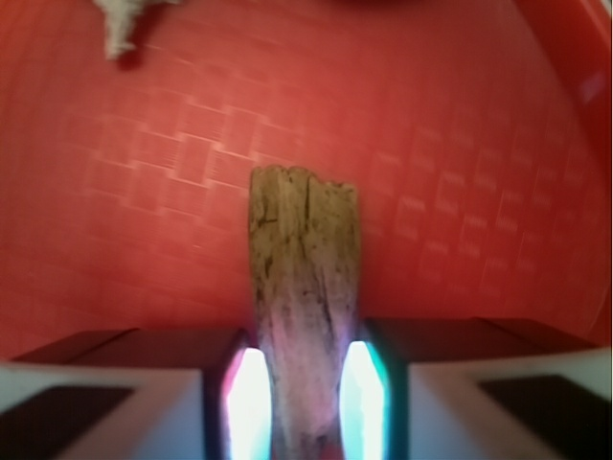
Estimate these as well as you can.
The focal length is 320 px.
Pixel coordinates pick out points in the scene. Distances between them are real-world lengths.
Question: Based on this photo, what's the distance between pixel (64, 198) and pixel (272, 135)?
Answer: 5.2 centimeters

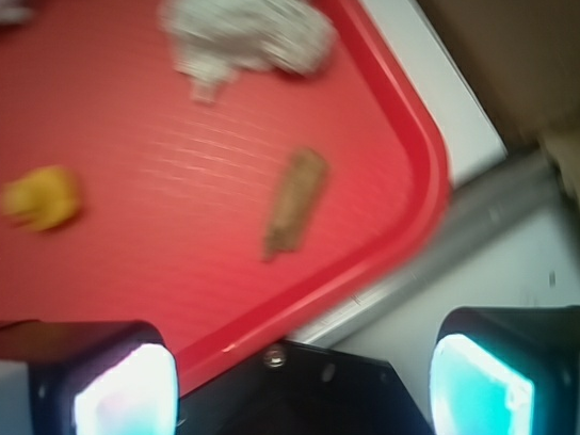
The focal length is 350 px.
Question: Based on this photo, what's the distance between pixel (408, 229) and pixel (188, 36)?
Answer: 16.8 centimeters

